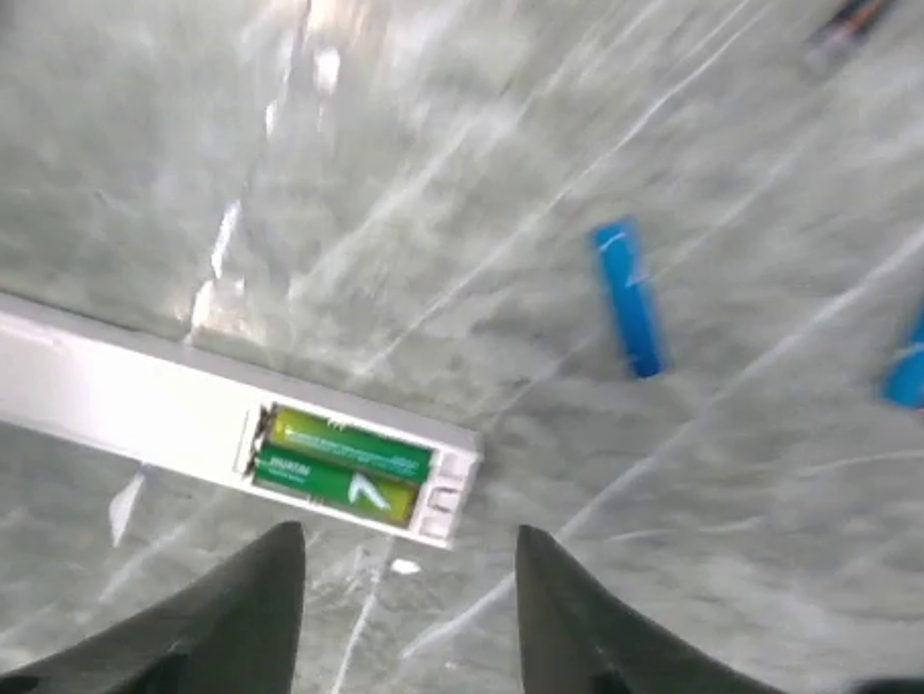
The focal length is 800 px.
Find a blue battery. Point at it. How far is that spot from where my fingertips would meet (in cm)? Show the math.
Where the fingertips would meet: at (405, 544), depth ≈ 14.9 cm
Blue battery: at (615, 237), depth ≈ 20.8 cm
Ahead = object depth − fingertip depth = 20.8 − 14.9 = 5.9 cm
Right of the fingertips ≈ 5.3 cm
Down from the fingertips ≈ -7.3 cm
Total distance = √(ahead² + right² + down²) = √(5.9² + 5.3² + (-7.3)²) = 10.8 cm
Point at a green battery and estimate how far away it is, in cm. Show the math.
Location: (308, 434)
Opposite edges: (269, 423), (427, 471)
Apparent size = √((427 − 269)² + (471 − 423)²) = 165 px
Actual size ≈ 4.3 cm
Distance = focal length × actual size / apparent size = 800 × 4.3 / 165 = 20.8 cm
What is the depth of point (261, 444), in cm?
21.2
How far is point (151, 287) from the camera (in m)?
0.222
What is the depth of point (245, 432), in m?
0.211
